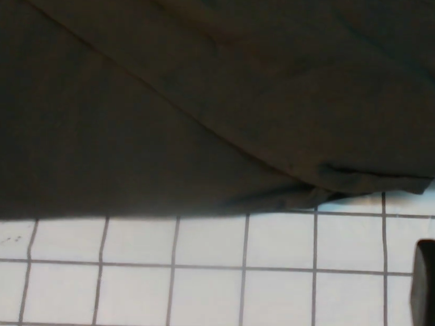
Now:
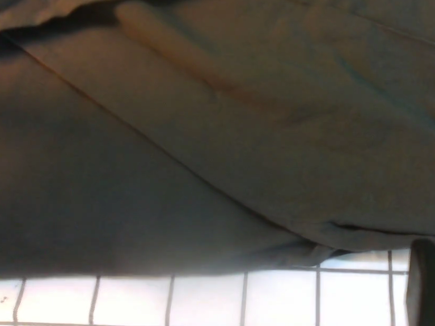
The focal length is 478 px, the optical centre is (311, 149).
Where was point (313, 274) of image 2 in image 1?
[311, 216]
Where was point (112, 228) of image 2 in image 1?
[120, 172]
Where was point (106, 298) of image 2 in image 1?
[115, 237]
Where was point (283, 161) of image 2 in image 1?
[282, 110]
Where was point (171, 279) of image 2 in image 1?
[176, 220]
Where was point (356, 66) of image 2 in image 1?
[353, 21]
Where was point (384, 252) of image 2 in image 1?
[378, 196]
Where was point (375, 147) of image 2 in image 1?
[371, 98]
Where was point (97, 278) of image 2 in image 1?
[106, 219]
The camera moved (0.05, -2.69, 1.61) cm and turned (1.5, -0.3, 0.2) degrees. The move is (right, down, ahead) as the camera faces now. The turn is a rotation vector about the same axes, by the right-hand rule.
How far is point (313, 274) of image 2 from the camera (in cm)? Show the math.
In image 1: (311, 216)
Lens distortion: small
Corrected for the turn = (311, 216) rotated by (-1.5, 0.3, -0.2) degrees = (314, 229)
Shift in y = 229 - 274 = -45 px
Pixels from centre = 229 - 149 = 80 px
Depth = (focal length * move down - pixels from centre * move ahead) / shift = (478 * (-2.69) - 80 * 1.61) / (-45) = (-1285.82 - 128.8) / (-45) = -1414.62 / (-45) = 31.4 cm
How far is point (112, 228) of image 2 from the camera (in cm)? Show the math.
In image 1: (120, 172)
Lens distortion: small
Corrected for the turn = (120, 172) rotated by (-1.5, 0.3, -0.2) degrees = (123, 185)
Shift in y = 185 - 228 = -43 px
Pixels from centre = 185 - 149 = 36 px
Depth = (focal length * move down - pixels from centre * move ahead) / shift = (478 * (-2.69) - 36 * 1.61) / (-43) = (-1285.82 - 57.96) / (-43) = -1343.78 / (-43) = 31.3 cm
